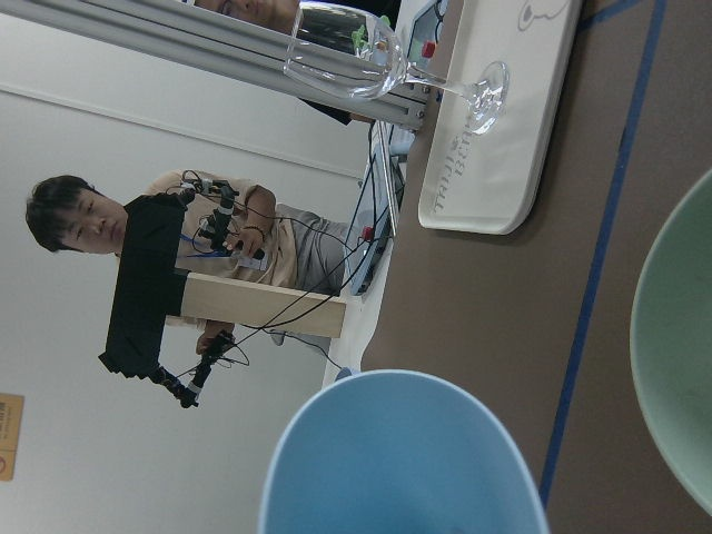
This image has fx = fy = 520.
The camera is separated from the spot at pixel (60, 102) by 2216 mm.
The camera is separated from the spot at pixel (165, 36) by 576 mm.
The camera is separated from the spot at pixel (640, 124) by 303 mm.
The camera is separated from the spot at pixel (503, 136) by 457 mm.
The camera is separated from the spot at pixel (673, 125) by 279 mm.
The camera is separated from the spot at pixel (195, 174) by 1347 mm.
